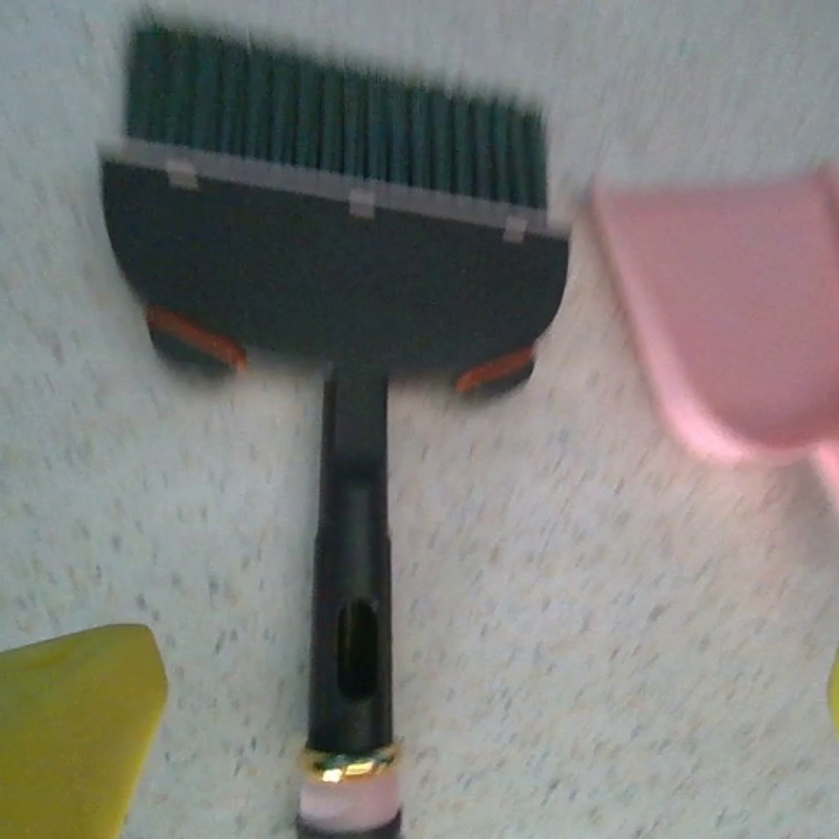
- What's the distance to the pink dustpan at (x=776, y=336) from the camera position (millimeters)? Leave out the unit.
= 303
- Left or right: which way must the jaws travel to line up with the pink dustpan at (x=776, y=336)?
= right
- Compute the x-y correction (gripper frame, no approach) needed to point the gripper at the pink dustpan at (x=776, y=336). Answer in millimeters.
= right 126, down 32
